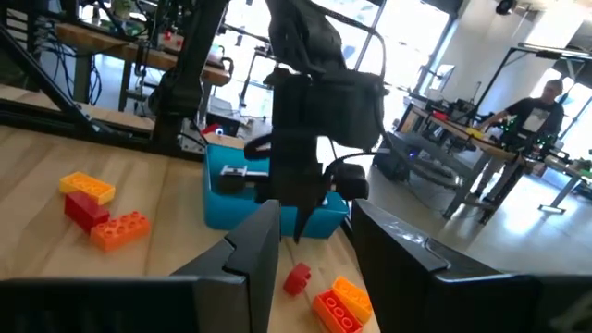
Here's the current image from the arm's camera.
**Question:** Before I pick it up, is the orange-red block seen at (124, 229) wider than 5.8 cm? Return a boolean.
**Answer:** false

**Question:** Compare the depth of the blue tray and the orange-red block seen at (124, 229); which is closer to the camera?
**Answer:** the orange-red block

